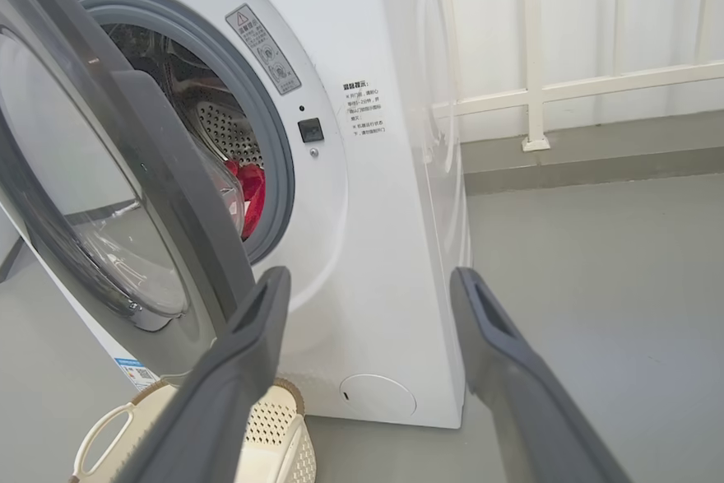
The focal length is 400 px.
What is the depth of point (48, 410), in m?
0.780
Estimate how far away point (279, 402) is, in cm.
53.0
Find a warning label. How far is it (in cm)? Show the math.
Position in the image: (249, 30)
Endpoints: (235, 10), (293, 89)
Apparent size = sqrt((293 - 235)^2 + (89 - 10)^2) = 98 px
Physical size: about 8.0 cm
Depth = focal length * physical size / apparent size = 400 * 8.0 / 98 = 32.7 cm
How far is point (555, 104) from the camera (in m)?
1.082
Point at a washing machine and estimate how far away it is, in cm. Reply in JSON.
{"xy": [169, 6], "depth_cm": 34.7}
